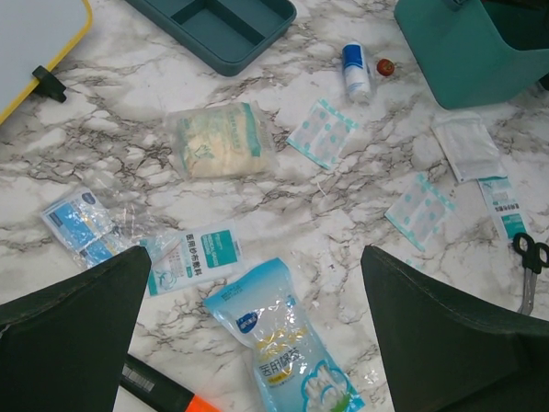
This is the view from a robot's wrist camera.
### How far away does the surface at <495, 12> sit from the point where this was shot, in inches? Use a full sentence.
The distance from the camera to the surface at <495, 12> is 22.8 inches.

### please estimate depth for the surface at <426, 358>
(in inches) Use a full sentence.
The depth of the surface at <426, 358> is 3.5 inches.

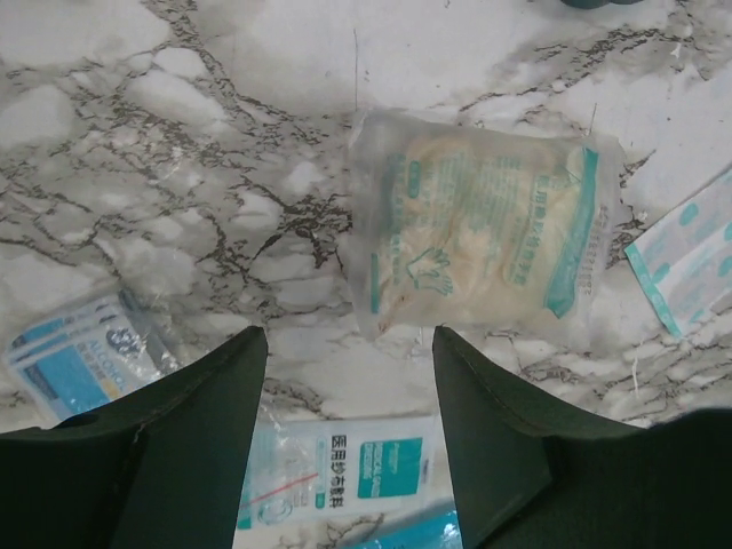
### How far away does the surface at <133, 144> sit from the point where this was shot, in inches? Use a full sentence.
The distance from the camera to the surface at <133, 144> is 6.7 inches.

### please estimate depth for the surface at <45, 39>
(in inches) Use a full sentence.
The depth of the surface at <45, 39> is 6.2 inches.

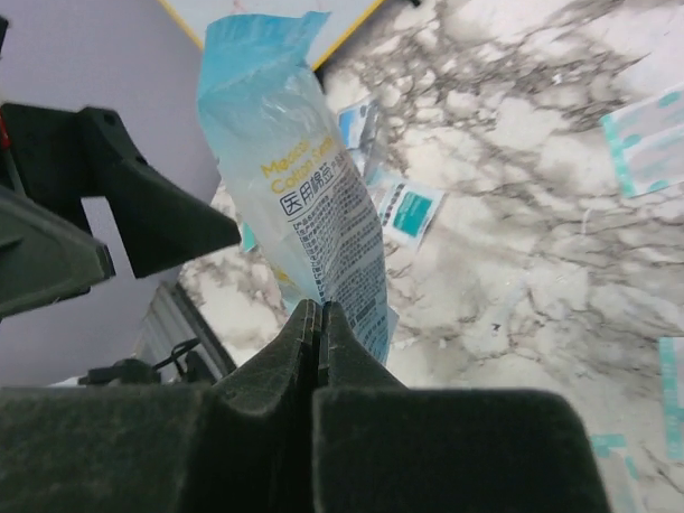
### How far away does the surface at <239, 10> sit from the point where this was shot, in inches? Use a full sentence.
The distance from the camera to the surface at <239, 10> is 20.8 inches.

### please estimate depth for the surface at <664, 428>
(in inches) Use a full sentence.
The depth of the surface at <664, 428> is 9.4 inches.

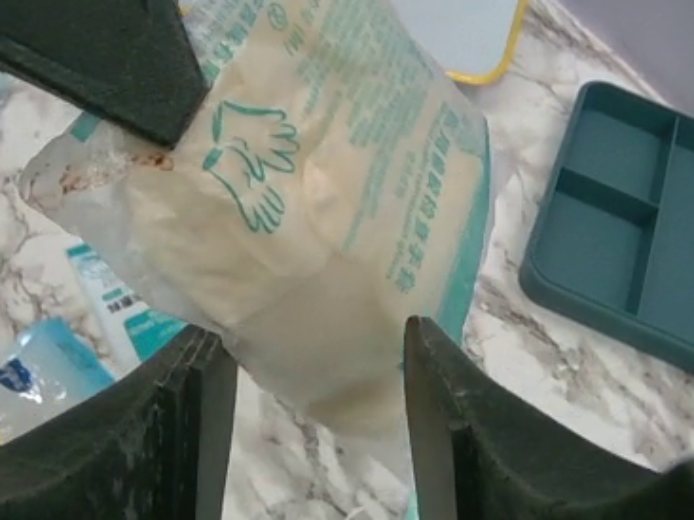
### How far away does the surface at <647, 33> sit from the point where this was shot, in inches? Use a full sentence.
The distance from the camera to the surface at <647, 33> is 24.5 inches.

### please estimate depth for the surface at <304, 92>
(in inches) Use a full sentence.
The depth of the surface at <304, 92> is 5.3 inches.

